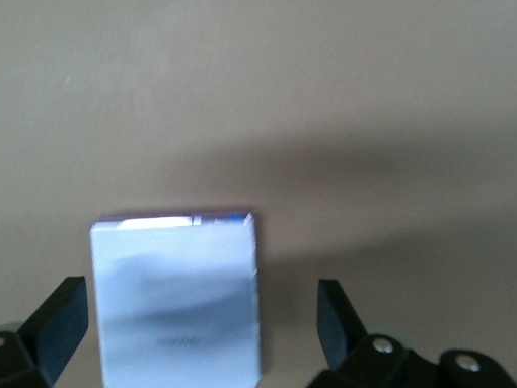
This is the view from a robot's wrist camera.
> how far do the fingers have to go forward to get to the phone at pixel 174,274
17 mm
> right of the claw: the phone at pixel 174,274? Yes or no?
no
